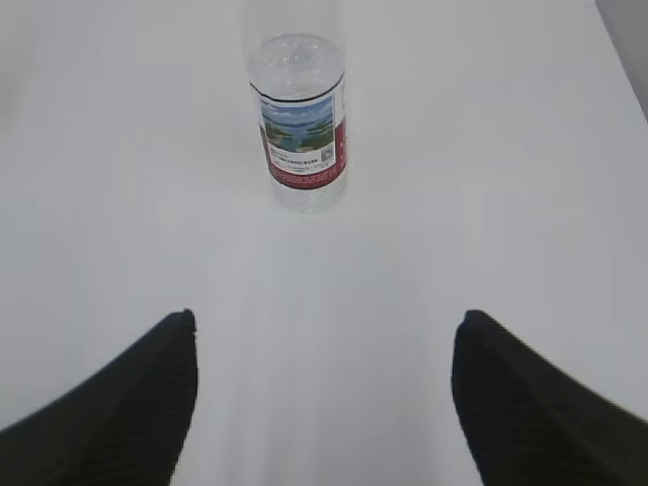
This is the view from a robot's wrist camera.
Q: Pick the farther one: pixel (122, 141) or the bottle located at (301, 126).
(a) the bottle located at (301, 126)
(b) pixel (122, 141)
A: (b)
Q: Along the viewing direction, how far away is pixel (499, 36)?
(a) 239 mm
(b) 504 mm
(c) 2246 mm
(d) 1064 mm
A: (b)
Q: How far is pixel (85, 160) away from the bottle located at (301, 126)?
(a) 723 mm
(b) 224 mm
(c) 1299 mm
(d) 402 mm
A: (b)
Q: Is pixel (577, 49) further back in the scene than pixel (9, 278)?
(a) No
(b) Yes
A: (b)
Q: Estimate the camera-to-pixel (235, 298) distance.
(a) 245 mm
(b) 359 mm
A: (b)
